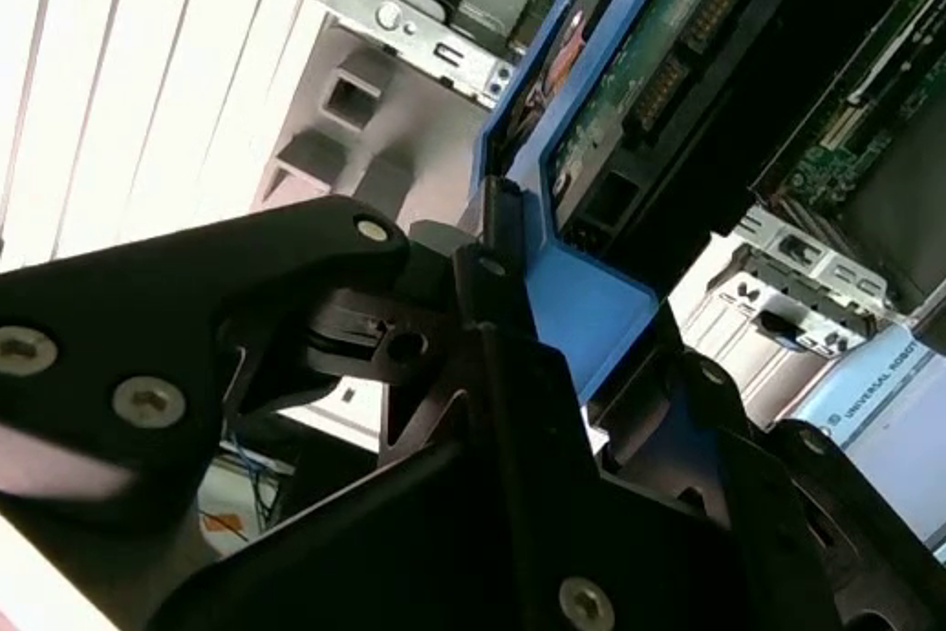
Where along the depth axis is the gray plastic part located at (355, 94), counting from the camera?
about 440 millimeters
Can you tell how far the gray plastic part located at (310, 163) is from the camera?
about 455 millimeters
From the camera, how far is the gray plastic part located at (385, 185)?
about 455 millimeters
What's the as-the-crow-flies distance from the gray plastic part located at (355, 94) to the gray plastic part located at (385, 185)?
about 58 millimeters
